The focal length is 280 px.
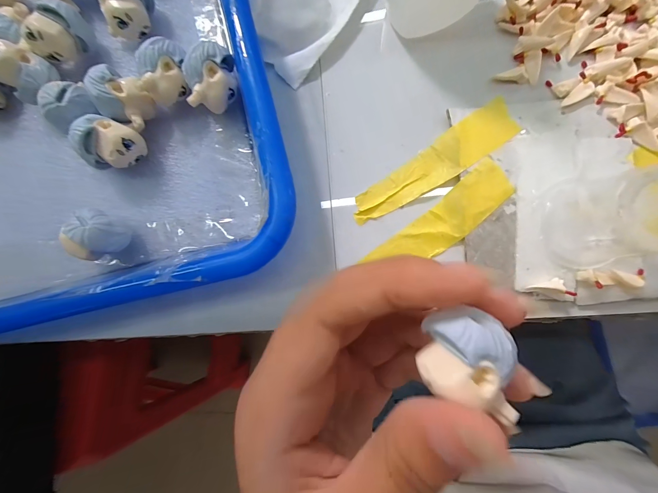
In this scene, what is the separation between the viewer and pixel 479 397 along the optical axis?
0.219 ft

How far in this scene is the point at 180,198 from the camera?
5.66 inches

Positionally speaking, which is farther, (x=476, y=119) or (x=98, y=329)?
(x=98, y=329)

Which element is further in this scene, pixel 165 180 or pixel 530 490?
pixel 530 490

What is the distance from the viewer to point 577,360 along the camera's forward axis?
0.865 ft

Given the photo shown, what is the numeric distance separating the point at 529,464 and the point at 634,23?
10.66 inches

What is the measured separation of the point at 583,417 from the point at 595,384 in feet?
0.12

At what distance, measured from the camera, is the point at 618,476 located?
212 millimetres

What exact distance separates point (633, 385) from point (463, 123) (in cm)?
100.7

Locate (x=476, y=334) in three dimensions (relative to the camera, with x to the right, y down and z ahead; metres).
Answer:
(0.035, 0.021, 0.068)

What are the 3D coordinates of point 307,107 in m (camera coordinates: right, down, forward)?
(-0.011, -0.073, 0.148)

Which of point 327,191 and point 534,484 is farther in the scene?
point 534,484

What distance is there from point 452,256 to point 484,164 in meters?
0.04

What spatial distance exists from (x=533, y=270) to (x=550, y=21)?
11.1cm

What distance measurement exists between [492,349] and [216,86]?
0.14 m

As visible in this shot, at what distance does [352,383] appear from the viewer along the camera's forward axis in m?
0.10

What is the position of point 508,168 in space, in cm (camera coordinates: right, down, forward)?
(8.1, -3.5, 12.8)

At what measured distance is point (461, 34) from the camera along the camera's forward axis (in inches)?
5.51

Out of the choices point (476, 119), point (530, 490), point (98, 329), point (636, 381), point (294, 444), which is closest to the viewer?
point (294, 444)

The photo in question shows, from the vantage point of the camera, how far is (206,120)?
0.471 ft

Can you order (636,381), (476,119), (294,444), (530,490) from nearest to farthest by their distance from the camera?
(294,444) < (476,119) < (530,490) < (636,381)

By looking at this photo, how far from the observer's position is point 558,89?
0.13m

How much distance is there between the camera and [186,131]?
0.477 ft
